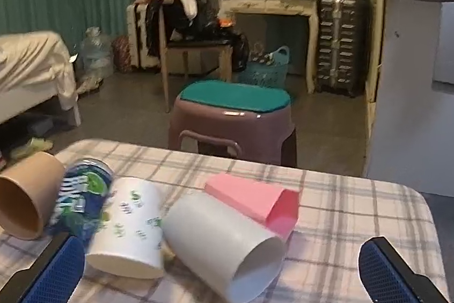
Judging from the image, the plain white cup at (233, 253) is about 0.112 metres long.
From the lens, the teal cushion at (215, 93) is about 0.928 metres away.
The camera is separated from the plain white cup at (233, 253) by 0.237 metres.
